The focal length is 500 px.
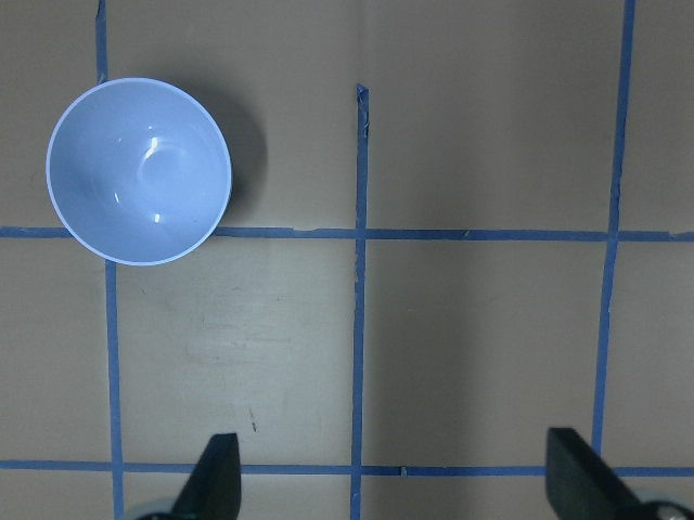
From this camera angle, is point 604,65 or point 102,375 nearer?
point 604,65

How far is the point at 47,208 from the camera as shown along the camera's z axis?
0.47 metres

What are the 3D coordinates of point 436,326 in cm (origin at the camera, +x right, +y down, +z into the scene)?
(8.3, 6.2, 48.5)

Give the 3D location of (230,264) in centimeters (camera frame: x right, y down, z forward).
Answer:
(-11.4, 0.3, 47.8)

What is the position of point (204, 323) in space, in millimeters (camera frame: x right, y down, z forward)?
(-140, 59, 485)

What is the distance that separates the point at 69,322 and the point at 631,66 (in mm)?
577

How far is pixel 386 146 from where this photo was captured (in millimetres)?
465

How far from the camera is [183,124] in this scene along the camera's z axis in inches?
17.11

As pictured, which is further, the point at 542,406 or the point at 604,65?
the point at 542,406

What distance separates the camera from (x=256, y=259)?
18.81 inches

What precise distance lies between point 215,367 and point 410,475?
0.22 metres

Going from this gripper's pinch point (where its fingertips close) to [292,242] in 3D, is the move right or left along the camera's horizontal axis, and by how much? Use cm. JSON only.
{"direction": "left", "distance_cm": 6.7}

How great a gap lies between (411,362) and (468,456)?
0.370 feet

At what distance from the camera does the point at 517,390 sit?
0.49m

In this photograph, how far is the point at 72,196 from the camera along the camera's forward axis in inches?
16.68

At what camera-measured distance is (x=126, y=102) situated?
16.43 inches

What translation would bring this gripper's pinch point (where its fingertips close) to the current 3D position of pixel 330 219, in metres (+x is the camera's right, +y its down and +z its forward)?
(-0.031, -0.098, 0.313)

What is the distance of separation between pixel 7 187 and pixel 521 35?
495 mm

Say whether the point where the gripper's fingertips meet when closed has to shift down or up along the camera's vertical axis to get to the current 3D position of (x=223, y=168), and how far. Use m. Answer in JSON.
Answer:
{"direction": "up", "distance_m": 0.137}

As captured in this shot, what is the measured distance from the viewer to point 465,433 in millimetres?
497

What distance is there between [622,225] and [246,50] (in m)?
0.38

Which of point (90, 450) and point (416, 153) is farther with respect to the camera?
point (90, 450)

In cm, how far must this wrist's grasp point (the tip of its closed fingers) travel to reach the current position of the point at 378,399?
34.2

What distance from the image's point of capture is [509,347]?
48.7cm

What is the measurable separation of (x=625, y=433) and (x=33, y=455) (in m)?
0.59
